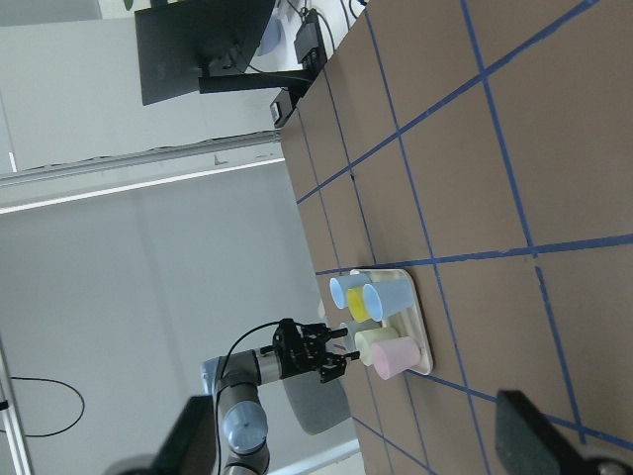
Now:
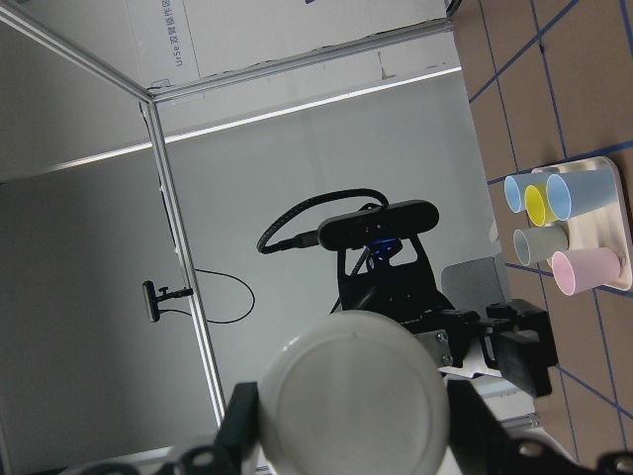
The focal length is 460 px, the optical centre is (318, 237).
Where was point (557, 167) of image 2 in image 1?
[369, 272]
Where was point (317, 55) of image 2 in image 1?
[155, 154]
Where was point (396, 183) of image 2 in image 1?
[230, 262]
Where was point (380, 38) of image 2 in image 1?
[216, 143]
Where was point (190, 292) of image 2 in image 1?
[5, 405]
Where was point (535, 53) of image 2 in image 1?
[348, 179]
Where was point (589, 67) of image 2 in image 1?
[388, 200]
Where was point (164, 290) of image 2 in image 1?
out of view
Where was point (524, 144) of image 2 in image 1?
[343, 247]
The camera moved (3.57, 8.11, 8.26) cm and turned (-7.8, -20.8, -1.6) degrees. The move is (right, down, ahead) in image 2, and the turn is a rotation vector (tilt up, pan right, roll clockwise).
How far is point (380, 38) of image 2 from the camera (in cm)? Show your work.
In image 1: (216, 143)
Lens distortion: small
Corrected for the turn = (216, 143) rotated by (7.8, 20.8, 1.6) degrees = (388, 76)
Disparity in y = 76 - 38 = 38 px
Pixels from centre = 76 - 237 = -161 px
Depth = (focal length * move down - pixels from centre * move ahead) / disparity = (460 * 8.11 - (-161) * 8.26) / 38 = (3730.6 - (-1329.86)) / 38 = 5060.46 / 38 = 133.2 cm
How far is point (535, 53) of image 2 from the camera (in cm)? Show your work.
In image 1: (348, 179)
Lens distortion: small
Corrected for the turn = (348, 179) rotated by (7.8, 20.8, 1.6) degrees = (535, 108)
Disparity in y = 108 - 53 = 55 px
Pixels from centre = 108 - 237 = -129 px
Depth = (focal length * move down - pixels from centre * move ahead) / disparity = (460 * 8.11 - (-129) * 8.26) / 55 = (3730.6 - (-1065.54)) / 55 = 4796.14 / 55 = 87.2 cm
